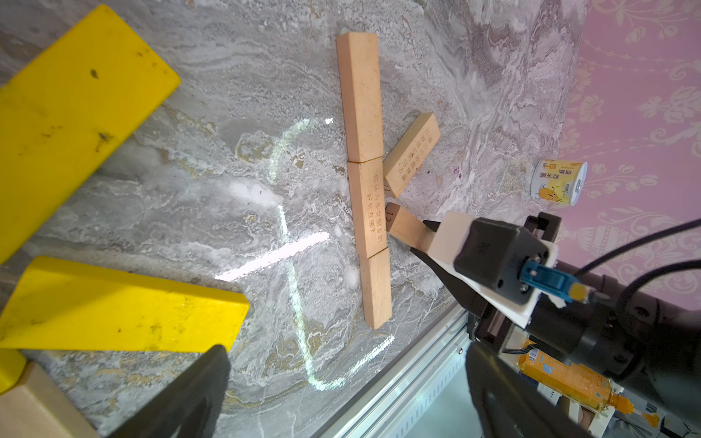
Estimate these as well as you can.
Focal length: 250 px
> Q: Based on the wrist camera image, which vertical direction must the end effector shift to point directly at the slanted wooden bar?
To aim directly at the slanted wooden bar, the end effector must shift, in its own camera frame, up.
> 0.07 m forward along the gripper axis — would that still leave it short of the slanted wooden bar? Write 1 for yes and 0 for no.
1
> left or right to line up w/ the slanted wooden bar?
Relative to the end effector, the slanted wooden bar falls on the right.
